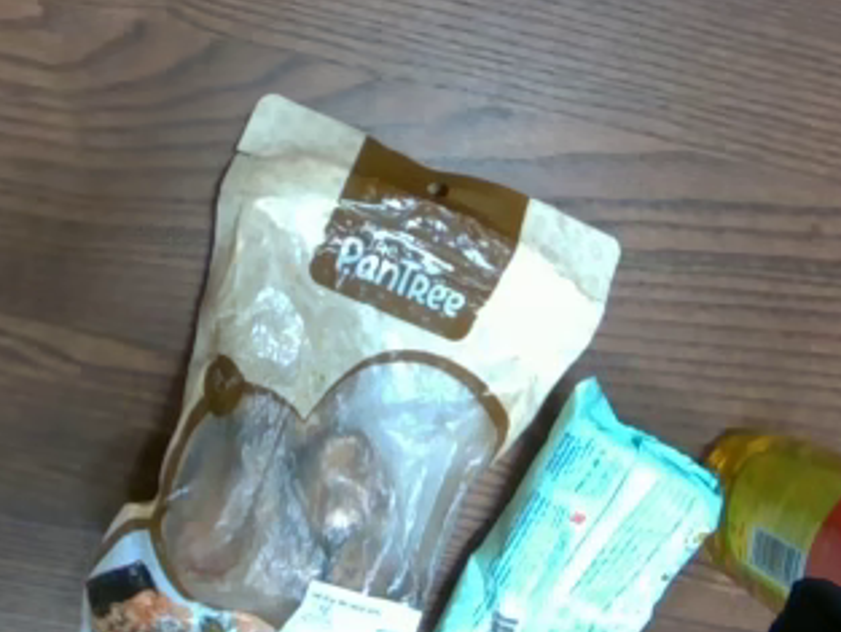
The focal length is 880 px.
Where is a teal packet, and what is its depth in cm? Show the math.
Location: (603, 528)
Edges: (506, 514), (654, 607)
Span in the image = sqrt((654 - 506)**2 + (607 - 514)**2) = 175 px
Real span ~ 7.1 cm
Distance = focal length * real span / span in the image = 880 * 7.1 / 175 = 35.7 cm
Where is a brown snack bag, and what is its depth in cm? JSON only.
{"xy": [407, 286], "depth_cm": 33.7}
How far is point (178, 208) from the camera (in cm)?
34.3
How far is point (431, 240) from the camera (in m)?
0.334
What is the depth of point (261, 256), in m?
0.326
